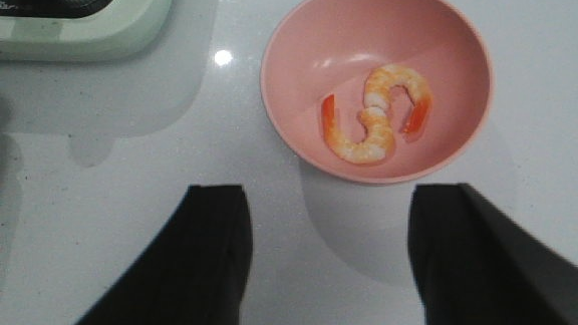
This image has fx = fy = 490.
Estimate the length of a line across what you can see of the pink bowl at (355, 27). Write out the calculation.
Real size ≈ 12.9 cm
Opposite edges: (261, 82), (492, 82)
Apparent size = 492 - 261 = 231 px
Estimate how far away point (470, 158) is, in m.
0.315
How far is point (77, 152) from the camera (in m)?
0.336
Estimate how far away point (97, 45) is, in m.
0.320
